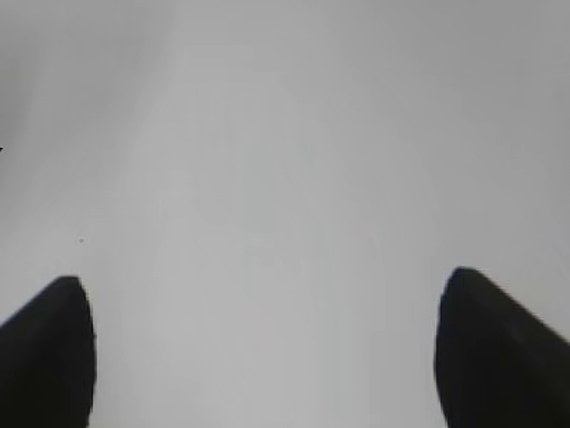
The surface at x=543, y=287 is at a depth of 36.0 cm.
Looking through the camera, the surface at x=179, y=23 is about 46.8 cm away.
The camera sees the surface at x=57, y=68 at a depth of 44.5 cm.
Relative to the camera, the surface at x=484, y=72 sits at a depth of 44.1 cm.
From where the picture was taken, the surface at x=299, y=242 is about 37.5 cm away.
The surface at x=57, y=376 has a depth from the camera of 10.2 cm.
The distance separating the surface at x=543, y=287 and the surface at x=299, y=242 is roughly 12.8 cm.
The surface at x=365, y=172 lies at roughly 40.0 cm from the camera.
